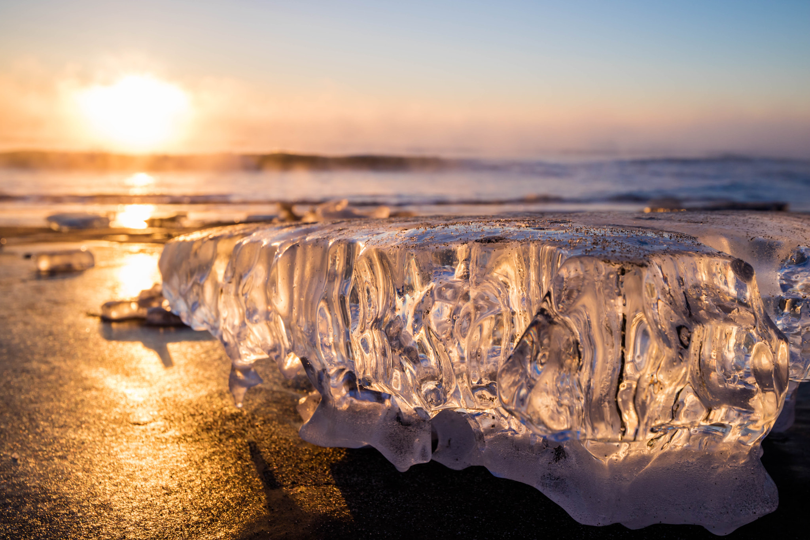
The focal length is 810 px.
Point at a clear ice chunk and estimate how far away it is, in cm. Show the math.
Location: (77, 221)
Endpoints: (48, 221), (108, 221)
Span in pixels = 108 - 48 = 60 px
Physical span ≈ 22.0 cm
Depth = focal length * physical span / span in pixels = 810 * 22.0 / 60 = 297.0 cm
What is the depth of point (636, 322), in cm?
95.9
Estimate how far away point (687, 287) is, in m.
0.979
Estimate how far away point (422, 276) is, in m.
1.028
